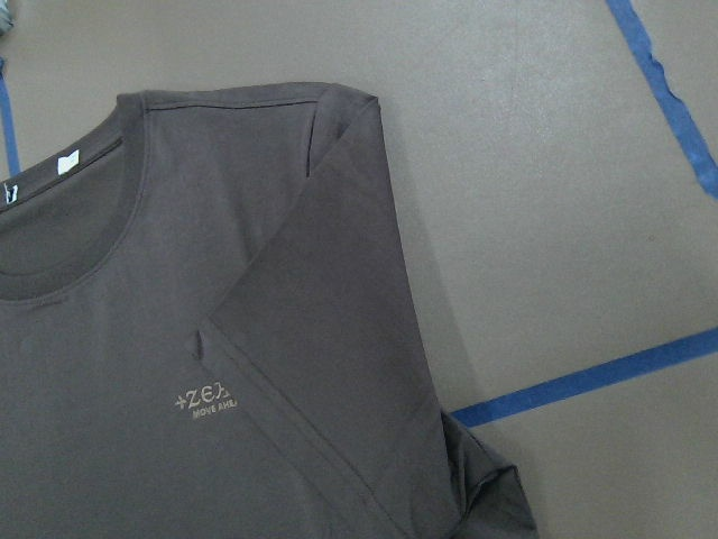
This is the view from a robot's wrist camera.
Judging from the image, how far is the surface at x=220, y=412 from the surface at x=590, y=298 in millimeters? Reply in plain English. I get 209 millimetres.
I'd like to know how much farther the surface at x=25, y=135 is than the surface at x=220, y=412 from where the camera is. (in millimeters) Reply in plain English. 83 millimetres more distance.
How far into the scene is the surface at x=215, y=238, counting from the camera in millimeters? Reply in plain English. The surface at x=215, y=238 sits about 318 millimetres away.
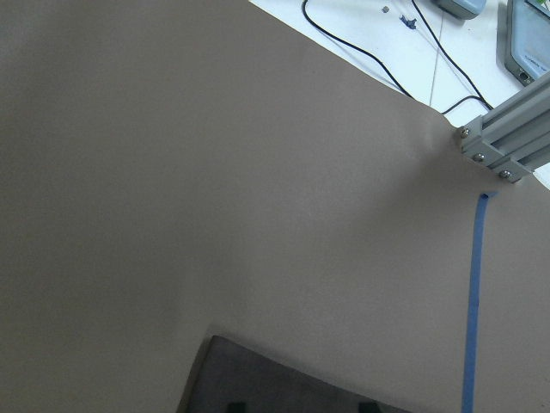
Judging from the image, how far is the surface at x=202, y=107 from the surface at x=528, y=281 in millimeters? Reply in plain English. I get 306 millimetres.
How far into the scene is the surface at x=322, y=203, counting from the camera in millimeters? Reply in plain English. The surface at x=322, y=203 sits about 287 millimetres away.
